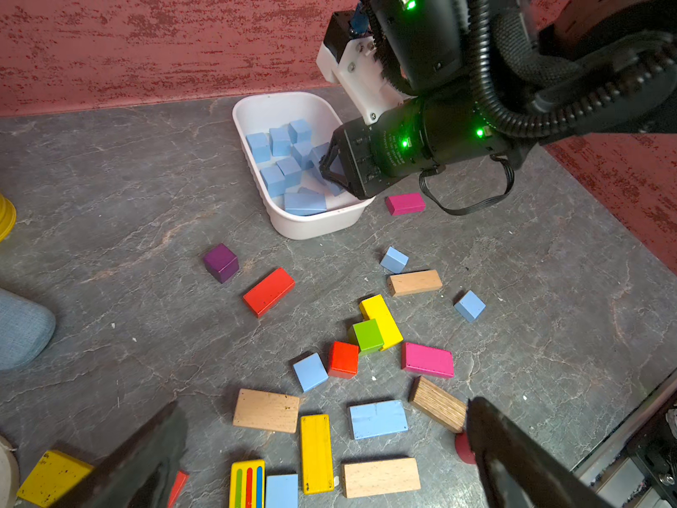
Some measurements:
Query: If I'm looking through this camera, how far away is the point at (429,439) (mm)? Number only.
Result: 320
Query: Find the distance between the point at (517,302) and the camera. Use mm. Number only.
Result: 442
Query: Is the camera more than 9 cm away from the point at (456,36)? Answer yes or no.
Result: Yes
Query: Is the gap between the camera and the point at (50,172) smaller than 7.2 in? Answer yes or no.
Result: No
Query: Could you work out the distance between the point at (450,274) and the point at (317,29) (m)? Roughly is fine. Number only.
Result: 0.49
